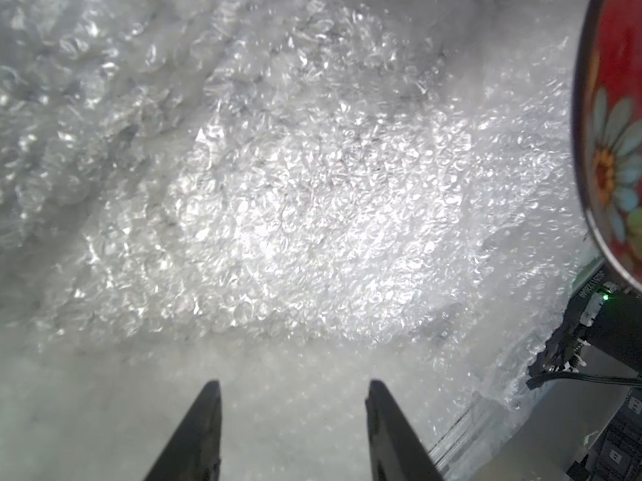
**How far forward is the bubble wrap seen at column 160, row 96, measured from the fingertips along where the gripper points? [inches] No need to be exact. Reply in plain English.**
Only counting the approach direction, the bubble wrap is forward of the fingertip plane by 2 inches.

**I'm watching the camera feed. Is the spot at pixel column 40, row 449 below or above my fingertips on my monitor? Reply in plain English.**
The spot at pixel column 40, row 449 appears below the fingertips in the image.

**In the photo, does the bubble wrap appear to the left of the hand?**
yes

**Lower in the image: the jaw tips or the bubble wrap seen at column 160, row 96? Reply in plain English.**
The jaw tips are lower in the image.

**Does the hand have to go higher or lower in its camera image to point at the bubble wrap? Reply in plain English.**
To point right at the bubble wrap, the image-frame shift for the gripper is up.

